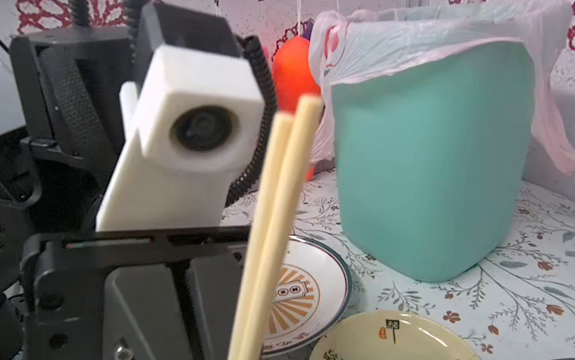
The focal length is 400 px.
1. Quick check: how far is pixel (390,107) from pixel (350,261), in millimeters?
201
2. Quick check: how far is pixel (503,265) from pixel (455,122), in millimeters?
211
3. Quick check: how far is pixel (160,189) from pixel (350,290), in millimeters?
316
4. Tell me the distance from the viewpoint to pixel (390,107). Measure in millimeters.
396
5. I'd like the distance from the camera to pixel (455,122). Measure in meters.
0.368
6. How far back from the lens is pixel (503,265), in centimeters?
47.6
